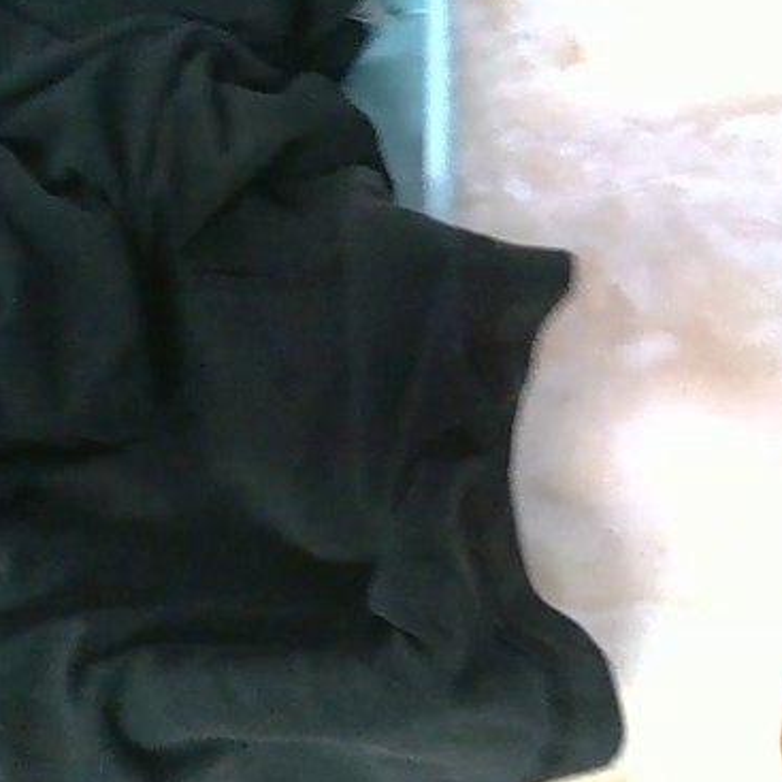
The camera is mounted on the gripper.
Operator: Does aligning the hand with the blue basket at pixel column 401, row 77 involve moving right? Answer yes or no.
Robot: Yes.
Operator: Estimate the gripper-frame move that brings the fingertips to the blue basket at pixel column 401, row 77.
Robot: Right 1.3 cm, up 4.0 cm, forward 28.7 cm.
